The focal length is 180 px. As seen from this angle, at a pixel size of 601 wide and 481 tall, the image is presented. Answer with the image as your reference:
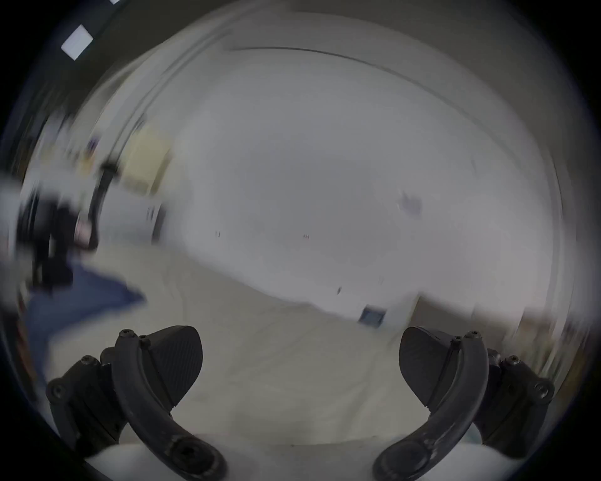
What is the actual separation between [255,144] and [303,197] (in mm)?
624

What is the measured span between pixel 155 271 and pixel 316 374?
933 millimetres

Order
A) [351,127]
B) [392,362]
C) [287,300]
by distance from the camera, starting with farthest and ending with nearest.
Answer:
[351,127] > [287,300] > [392,362]

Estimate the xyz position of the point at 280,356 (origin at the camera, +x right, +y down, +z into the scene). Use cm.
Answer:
(-6.7, 38.9, 51.5)

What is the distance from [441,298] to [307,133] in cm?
171.9

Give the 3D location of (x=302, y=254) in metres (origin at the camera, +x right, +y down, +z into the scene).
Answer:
(0.016, 0.094, 1.214)

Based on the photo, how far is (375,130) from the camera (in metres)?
1.219

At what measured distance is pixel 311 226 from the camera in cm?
122.0

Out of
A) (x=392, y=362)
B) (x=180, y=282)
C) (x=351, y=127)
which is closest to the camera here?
(x=392, y=362)

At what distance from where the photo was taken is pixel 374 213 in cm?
118.6

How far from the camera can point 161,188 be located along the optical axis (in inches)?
54.05

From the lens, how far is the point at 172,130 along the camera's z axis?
1427 millimetres

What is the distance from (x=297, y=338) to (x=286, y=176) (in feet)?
3.501

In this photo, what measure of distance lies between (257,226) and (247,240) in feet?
0.431

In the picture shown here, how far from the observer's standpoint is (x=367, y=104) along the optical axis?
1.240 meters

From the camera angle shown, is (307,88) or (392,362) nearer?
(392,362)

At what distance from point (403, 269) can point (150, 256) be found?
70.44 inches

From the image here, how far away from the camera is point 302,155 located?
1.259 meters

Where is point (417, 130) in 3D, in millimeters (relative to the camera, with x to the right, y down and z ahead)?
(1058, -997, 1183)

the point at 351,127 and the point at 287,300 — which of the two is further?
the point at 351,127

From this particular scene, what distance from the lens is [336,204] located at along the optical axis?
1.213 metres

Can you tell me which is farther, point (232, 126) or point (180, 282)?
point (232, 126)

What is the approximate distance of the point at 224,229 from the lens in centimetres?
127.9
